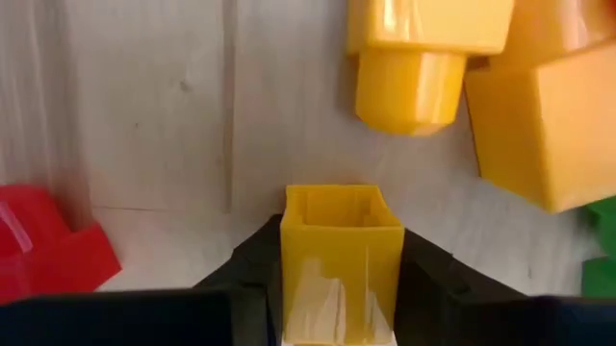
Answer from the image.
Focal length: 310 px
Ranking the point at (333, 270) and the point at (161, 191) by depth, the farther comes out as the point at (161, 191).
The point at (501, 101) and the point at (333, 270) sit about 6.6 centimetres from each other.
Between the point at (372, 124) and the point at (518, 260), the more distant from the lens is the point at (518, 260).
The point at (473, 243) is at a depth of 12.0 centimetres.
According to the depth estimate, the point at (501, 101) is 8.6 centimetres from the camera.
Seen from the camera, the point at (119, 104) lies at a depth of 9.3 centimetres.
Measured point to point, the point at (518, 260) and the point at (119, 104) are 15.4 centimetres apart.
